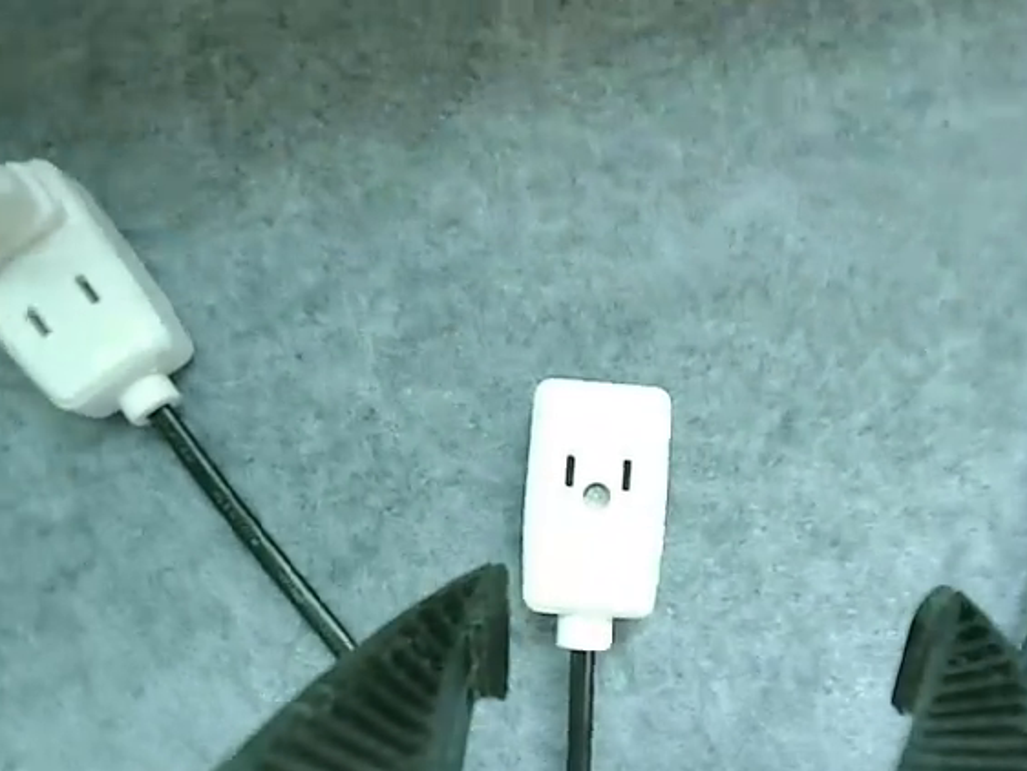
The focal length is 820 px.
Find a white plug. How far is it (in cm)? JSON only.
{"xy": [600, 439], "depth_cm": 17.6}
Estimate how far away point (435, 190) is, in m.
0.20
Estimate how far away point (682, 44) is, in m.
0.21
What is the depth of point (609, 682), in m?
0.19
